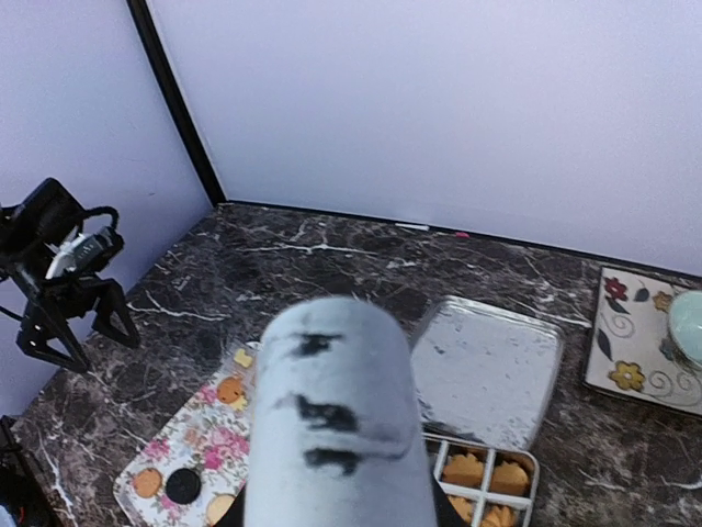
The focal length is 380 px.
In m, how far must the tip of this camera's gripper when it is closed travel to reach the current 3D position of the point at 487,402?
0.348

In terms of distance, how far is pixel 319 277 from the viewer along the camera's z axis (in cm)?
60.3

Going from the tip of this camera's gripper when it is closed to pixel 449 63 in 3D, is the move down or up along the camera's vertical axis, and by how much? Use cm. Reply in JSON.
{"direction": "up", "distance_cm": 32.8}

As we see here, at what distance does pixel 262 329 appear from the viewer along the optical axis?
0.544 meters

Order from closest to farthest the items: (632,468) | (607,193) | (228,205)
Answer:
(632,468)
(607,193)
(228,205)

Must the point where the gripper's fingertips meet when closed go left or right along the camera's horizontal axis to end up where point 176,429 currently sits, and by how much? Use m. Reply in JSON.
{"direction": "left", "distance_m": 0.217}

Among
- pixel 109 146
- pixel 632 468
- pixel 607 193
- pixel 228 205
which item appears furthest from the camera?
pixel 228 205

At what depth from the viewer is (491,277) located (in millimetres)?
520

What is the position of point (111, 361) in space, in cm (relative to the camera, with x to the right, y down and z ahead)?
(-39.8, 16.8, 55.4)

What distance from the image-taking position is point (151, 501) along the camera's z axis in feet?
1.173

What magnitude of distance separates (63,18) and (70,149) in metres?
0.268

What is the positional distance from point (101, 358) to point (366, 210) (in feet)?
1.870

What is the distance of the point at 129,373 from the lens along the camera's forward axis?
0.527 metres

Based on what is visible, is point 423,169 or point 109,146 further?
point 109,146

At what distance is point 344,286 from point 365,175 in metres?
0.215

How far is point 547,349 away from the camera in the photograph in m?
0.408

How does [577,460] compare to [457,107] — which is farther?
[457,107]

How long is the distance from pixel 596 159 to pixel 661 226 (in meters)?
0.158

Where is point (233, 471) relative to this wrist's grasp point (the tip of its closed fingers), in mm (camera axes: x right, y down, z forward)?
(-125, 187, 284)

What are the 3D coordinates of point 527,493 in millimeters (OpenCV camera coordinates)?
(171, 210, 273)

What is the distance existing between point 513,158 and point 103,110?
2.493 feet

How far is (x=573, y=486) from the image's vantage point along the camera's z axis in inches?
11.17

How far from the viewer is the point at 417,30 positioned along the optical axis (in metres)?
0.440

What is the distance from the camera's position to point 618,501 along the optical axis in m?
0.254

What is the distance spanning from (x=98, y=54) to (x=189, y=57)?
195mm

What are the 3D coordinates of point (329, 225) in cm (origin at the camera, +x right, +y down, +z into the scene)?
(-2.1, -7.3, 70.3)

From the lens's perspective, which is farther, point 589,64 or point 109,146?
point 109,146
